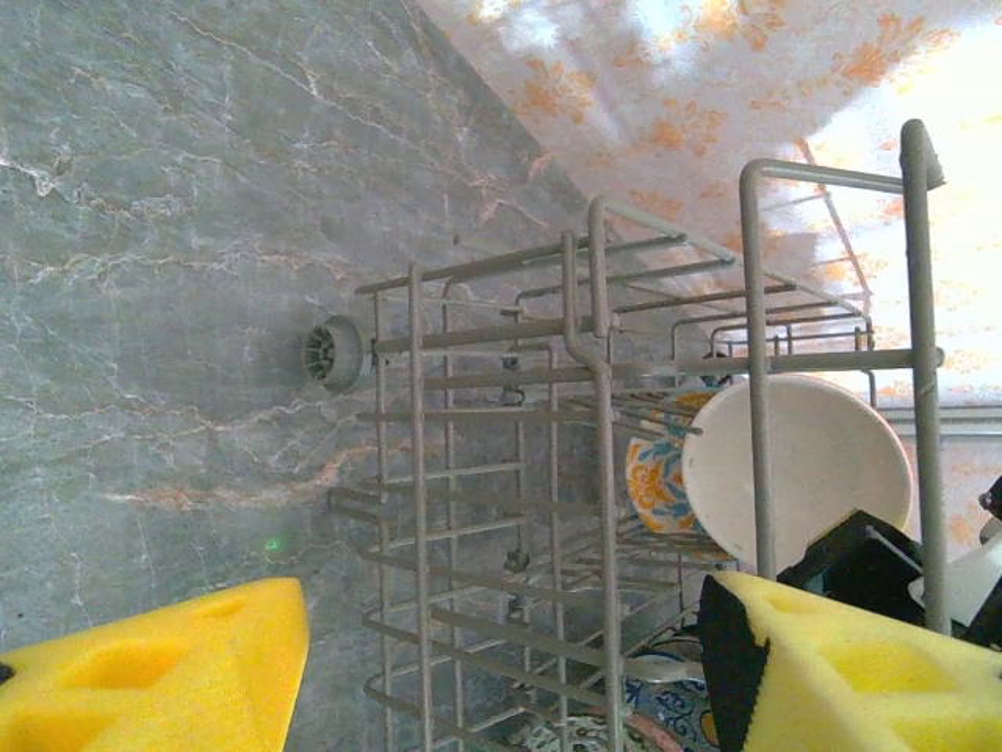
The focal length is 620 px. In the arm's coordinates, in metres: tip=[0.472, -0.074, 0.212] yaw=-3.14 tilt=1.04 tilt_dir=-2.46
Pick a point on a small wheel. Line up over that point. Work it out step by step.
Small wheel: at (338, 345)
Going straight down, the gripper lands at: (59, 523)
Gap right in the image: about 0.088 m
Gap up in the image: about 0.070 m
Image right, in the arm's axes = (cos(yaw), sin(yaw)) = (cos(-3.14), sin(-3.14)) = (-1.000, -0.002)
Image up, in the arm's axes = (-sin(yaw), cos(yaw)) = (0.002, -1.000)
Move = gap right * image right + gap up * image up = 0.088 * (-1.000, -0.002) + 0.070 * (0.002, -1.000) = (-0.088, -0.070) m
Goal = tip + move = (0.472, -0.074) + (-0.088, -0.070) = (0.384, -0.144) m
Distance to move = sqrt((-0.088)^2 + (-0.070)^2) = 0.112 m
Lined up before moving (within 0.02 m)? 0.112 >= 0.02, so no
